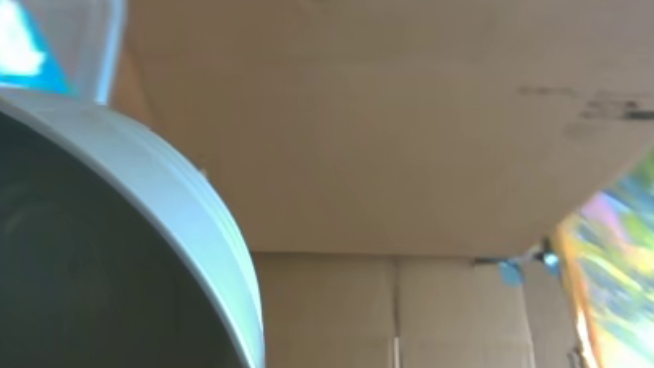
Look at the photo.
Input: Camera-to-spot at pixel (304,225) range, in cm?
Output: About 111.0 cm.
Input: Is the spot at pixel (472,265) less than 60 cm out from the lens?
Output: No.
Input: How far does the spot at pixel (328,36) lie from the point of view of this shot, in cm?
Output: About 65.2 cm.
Input: Not the pixel distance, the real one: how far is the spot at pixel (249,15) from the spot at pixel (304,225), in cm?
Output: About 56.5 cm.
Input: Give the 3D distance separating the spot at pixel (614,58) and the spot at pixel (459,99). Report lengths in cm.
Output: About 18.1 cm.
Input: For this image, determine the depth of the spot at pixel (249,15). Report lengths in cm.
Output: About 62.5 cm.
Input: How far away from the viewer does the spot at pixel (459,99) sit, in cm?
Output: About 75.1 cm.
